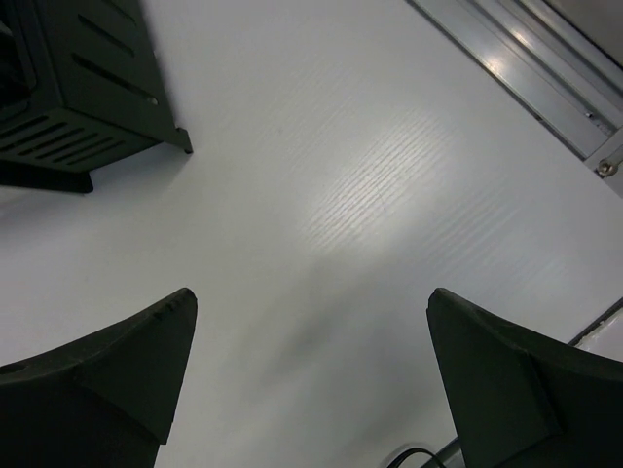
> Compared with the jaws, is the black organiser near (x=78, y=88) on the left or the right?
left
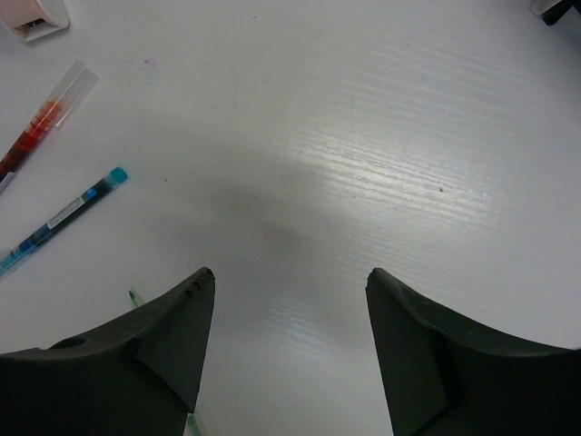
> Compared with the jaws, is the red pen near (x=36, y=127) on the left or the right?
left
